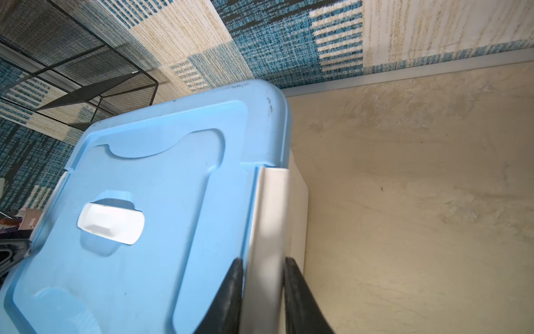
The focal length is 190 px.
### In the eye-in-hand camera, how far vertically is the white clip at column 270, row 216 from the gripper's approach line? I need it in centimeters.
Up by 2.1 cm

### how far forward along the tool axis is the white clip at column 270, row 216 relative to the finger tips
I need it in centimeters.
1.4 cm

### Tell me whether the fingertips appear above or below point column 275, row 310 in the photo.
Above

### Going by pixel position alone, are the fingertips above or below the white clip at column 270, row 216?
Below

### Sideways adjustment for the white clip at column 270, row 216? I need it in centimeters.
Right by 0.4 cm

